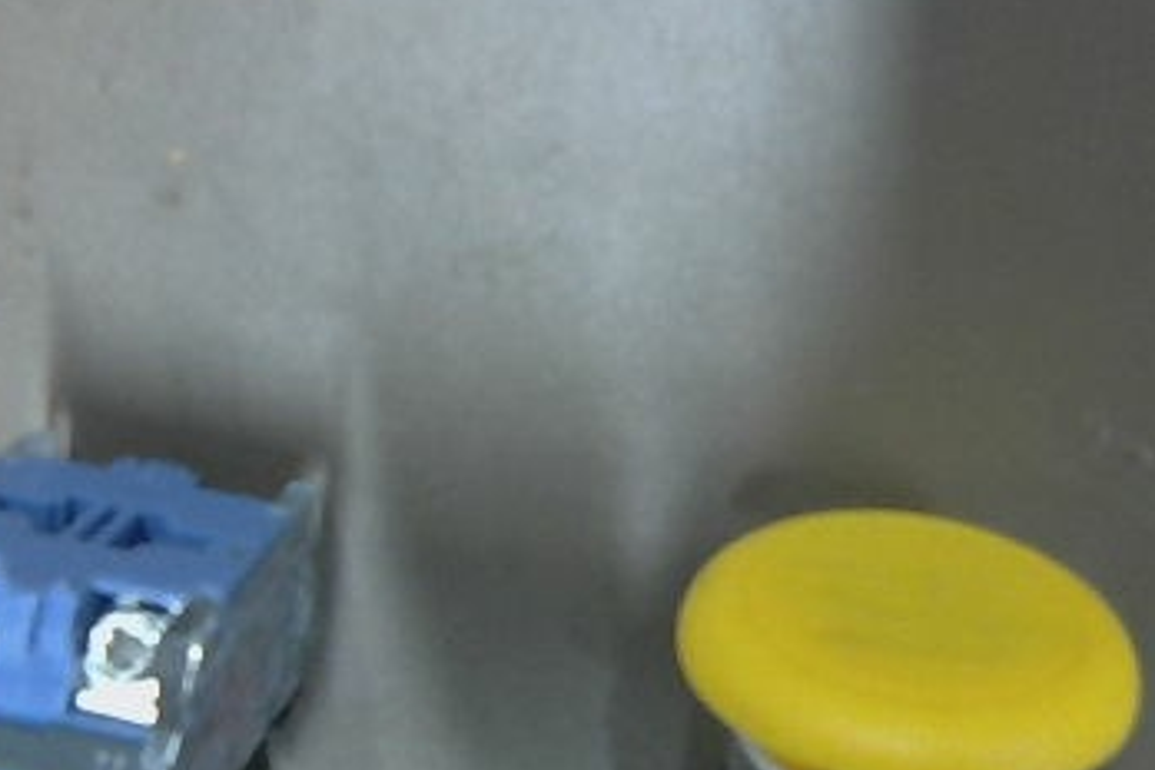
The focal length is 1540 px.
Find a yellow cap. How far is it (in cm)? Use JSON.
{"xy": [907, 655], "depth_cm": 12.6}
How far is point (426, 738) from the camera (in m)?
0.168
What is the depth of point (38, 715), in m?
0.133
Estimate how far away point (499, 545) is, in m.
0.158
